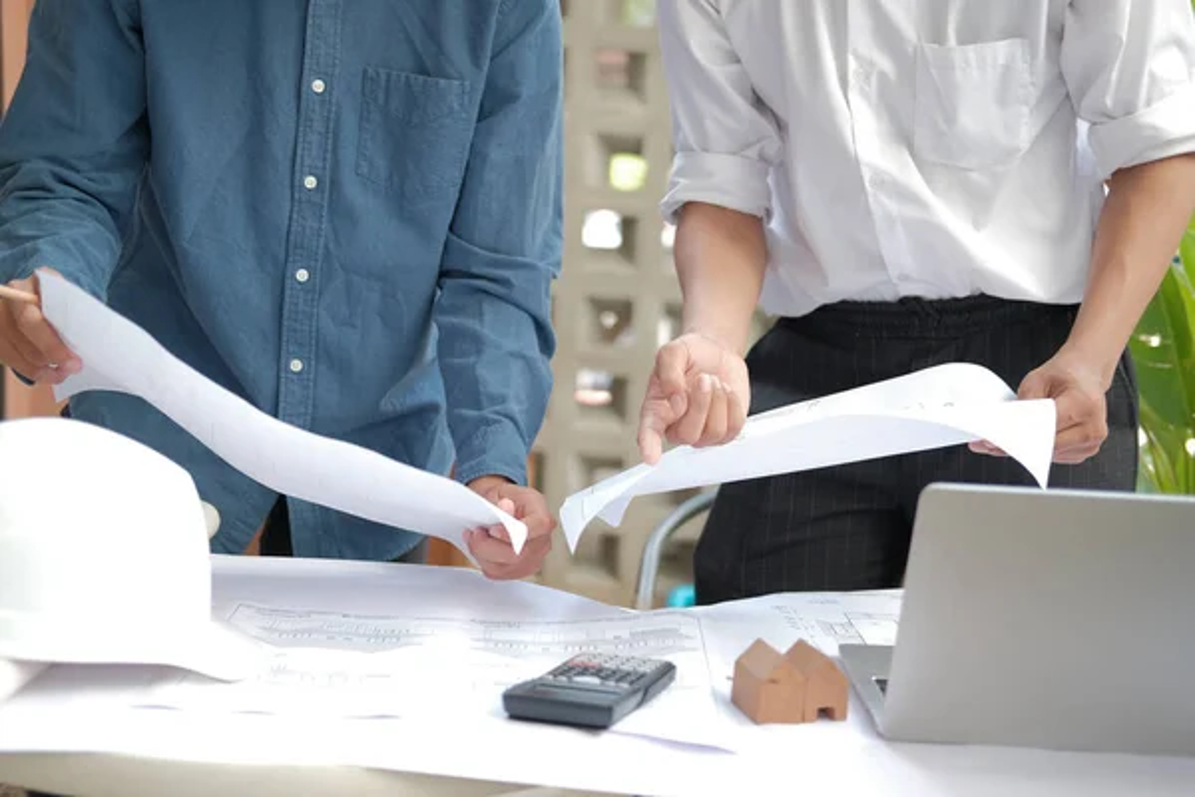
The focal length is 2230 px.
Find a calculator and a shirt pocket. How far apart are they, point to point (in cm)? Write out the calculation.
Calculator: pixel (590, 690), depth ~ 153.1 cm
Shirt pocket: pixel (413, 134), depth ~ 204.0 cm
Difference in the image plane ~ 47.1 cm
Depth difference = 204.0 - 153.1 = 50.9 cm
Straight-line distance = sqrt(difference in the image plane**2 + depth difference**2) = sqrt(47.1**2 + 50.9**2) = 69.3 cm
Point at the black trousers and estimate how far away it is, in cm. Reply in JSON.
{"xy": [885, 489], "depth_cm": 204.6}
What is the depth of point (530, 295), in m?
2.045
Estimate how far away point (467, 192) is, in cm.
205.8
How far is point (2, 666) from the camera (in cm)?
149.5
